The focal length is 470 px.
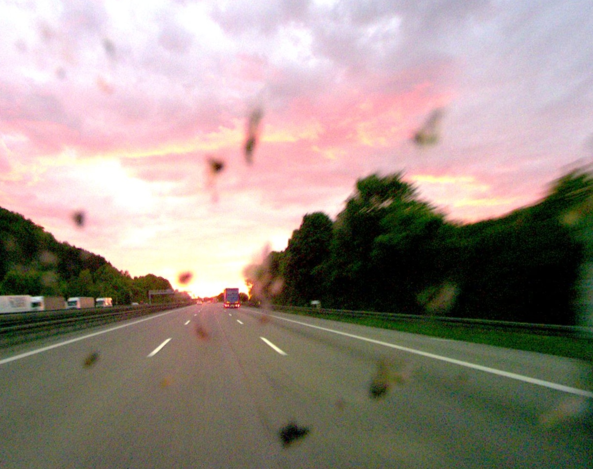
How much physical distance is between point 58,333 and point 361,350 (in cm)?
1495

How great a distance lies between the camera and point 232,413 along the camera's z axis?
6154 mm

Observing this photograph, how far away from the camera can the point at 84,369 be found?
9869 millimetres

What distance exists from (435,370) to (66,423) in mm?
7787

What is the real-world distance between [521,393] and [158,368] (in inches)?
276

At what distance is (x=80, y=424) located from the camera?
5307 millimetres

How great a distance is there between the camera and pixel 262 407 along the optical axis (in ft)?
21.9

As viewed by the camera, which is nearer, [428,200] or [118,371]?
[118,371]

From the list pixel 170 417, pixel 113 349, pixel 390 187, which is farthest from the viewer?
pixel 390 187

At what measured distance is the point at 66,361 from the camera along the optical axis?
11.1 meters

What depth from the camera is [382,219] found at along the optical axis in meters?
38.2

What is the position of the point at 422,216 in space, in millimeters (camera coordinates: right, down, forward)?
(8603, -1127, 36630)

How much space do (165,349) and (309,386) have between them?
7.37 metres

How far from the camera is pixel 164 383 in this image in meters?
8.33

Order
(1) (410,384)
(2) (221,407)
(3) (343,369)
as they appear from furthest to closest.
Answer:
(3) (343,369)
(1) (410,384)
(2) (221,407)

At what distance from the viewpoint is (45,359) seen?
455 inches

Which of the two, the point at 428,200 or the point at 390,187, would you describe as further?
the point at 428,200

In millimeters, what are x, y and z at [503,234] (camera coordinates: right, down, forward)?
(9624, 139, 25292)

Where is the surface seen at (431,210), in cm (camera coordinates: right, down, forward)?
(942, -155, 3728)

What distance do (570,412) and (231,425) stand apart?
4.56m

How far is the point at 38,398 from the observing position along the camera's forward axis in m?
6.74

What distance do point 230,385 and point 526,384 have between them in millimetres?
5217

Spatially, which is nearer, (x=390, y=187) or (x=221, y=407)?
(x=221, y=407)
